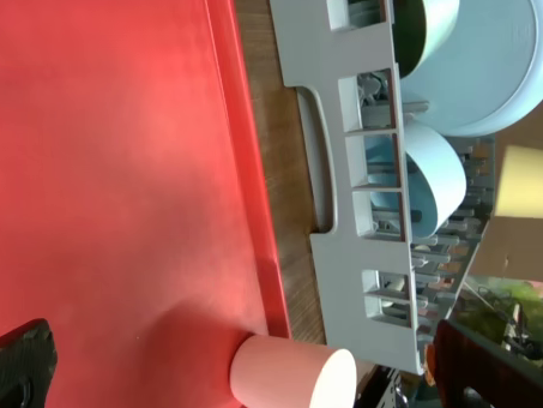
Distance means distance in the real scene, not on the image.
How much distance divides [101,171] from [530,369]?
21.6 centimetres

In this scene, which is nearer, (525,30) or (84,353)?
(84,353)

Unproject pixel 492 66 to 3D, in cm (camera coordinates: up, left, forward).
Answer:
(12.2, -19.5, 35.5)

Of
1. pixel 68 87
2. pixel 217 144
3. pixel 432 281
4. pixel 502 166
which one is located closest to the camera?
pixel 68 87

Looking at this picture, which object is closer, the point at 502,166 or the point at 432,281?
the point at 502,166

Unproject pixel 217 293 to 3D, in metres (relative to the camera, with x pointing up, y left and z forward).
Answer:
(-0.071, 0.043, 0.306)

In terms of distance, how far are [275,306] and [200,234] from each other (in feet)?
0.37

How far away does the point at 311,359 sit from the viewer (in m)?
0.28

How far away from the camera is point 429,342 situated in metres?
0.46

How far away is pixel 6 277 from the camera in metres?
0.18

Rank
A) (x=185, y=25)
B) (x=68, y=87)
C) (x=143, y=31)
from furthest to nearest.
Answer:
(x=185, y=25), (x=143, y=31), (x=68, y=87)

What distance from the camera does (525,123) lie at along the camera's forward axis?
730mm

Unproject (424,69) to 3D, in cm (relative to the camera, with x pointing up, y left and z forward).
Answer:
(13.8, -15.6, 40.7)

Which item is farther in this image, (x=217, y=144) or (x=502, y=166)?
(x=502, y=166)

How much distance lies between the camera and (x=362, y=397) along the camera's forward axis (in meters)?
0.55

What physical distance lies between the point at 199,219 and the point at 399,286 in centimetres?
22.8

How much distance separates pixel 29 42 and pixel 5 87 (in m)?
0.03

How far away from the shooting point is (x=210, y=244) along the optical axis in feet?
0.98

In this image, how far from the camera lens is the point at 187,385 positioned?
285 millimetres

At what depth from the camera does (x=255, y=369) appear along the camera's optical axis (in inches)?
11.83

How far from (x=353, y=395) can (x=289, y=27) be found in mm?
314

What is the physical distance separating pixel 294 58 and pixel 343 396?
0.28 metres

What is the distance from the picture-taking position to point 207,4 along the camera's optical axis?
0.918 feet
